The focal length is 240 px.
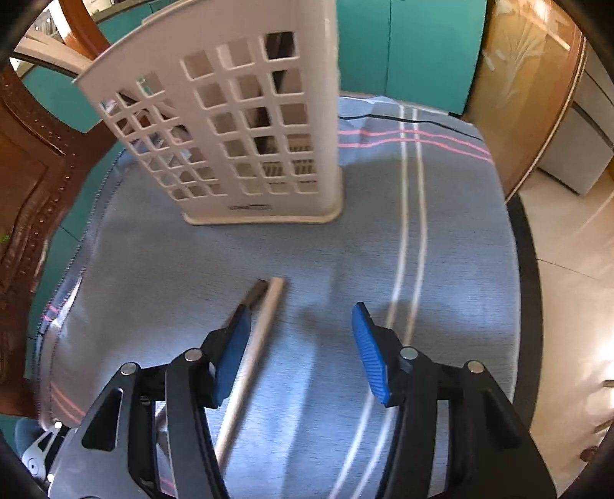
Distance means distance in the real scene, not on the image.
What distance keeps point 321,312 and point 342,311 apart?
0.012 metres

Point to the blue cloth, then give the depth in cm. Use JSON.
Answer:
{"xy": [453, 269], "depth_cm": 13.0}

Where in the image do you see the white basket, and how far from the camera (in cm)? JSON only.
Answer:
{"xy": [246, 127], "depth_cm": 10.6}

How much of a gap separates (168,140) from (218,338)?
0.112 m

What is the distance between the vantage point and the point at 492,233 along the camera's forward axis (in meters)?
0.137

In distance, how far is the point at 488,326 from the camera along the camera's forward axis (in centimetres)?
11.4

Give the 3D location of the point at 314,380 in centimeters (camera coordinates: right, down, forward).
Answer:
(0.6, 7.1, 11.5)

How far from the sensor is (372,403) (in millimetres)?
104

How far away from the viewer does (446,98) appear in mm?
830

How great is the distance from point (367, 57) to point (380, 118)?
958mm

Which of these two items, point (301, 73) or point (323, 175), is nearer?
point (301, 73)

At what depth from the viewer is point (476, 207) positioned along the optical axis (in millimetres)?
150

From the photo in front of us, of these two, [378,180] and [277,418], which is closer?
[277,418]

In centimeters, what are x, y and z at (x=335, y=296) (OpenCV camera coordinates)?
(1.9, 2.7, 13.6)

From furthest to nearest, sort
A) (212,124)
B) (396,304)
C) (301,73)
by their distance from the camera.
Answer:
(396,304) > (212,124) > (301,73)

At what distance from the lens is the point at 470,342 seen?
0.367 ft

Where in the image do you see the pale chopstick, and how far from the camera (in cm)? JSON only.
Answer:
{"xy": [253, 357], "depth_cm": 12.4}

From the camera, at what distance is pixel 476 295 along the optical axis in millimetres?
121

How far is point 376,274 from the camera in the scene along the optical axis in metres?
0.138

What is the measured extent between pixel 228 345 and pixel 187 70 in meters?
0.122
